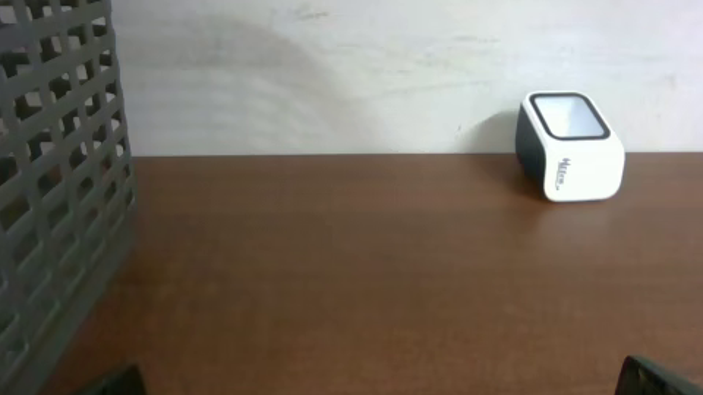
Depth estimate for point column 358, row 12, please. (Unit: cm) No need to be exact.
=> 56 centimetres
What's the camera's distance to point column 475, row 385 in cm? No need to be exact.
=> 30 centimetres
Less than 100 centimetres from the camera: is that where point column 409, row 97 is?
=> yes
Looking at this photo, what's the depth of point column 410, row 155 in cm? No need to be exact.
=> 63 centimetres
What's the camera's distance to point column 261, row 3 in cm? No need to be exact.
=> 56 centimetres
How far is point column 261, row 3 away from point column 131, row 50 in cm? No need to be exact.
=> 17 centimetres
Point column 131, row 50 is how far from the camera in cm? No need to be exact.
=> 59 centimetres
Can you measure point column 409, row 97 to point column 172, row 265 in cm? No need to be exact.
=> 35 centimetres
